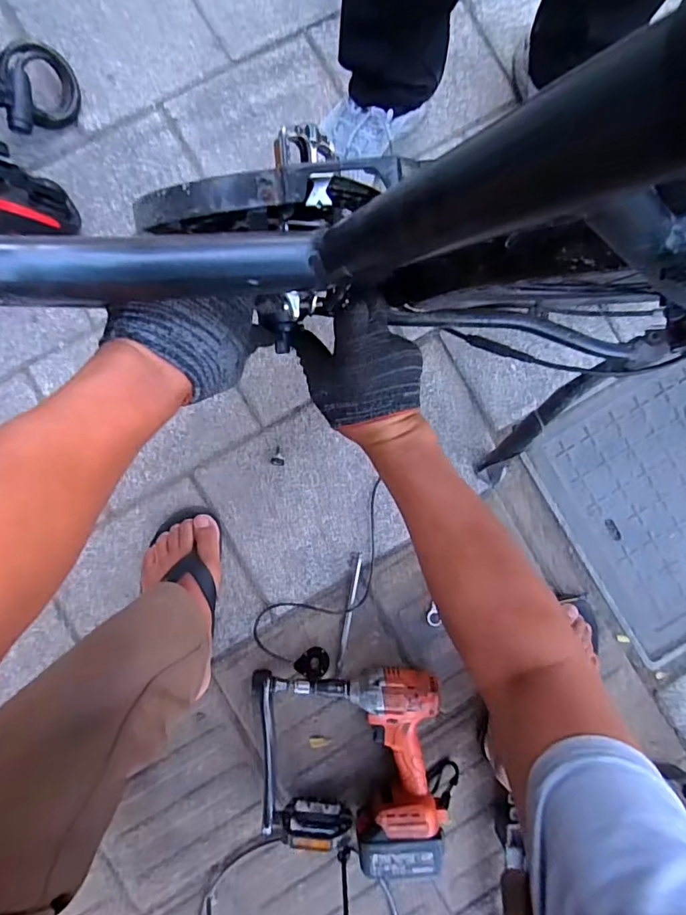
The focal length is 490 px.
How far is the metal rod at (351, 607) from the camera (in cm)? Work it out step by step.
Opposite edges: (359, 554), (338, 672)
Actual span across the view ≈ 17.6 cm
Apparent span = √((359 - 338)² + (672 - 554)²) = 120 px
Depth = focal length · actual span / apparent span = 490 · 17.6 / 120 = 71.9 cm
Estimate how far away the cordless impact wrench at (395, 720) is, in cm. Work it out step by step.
Opposite edges: (383, 668), (382, 880)
Actual span across the view ≈ 29.2 cm
Apparent span = √((383 - 382)² + (880 - 668)²) = 212 px
Depth = focal length · actual span / apparent span = 490 · 29.2 / 212 = 67.5 cm
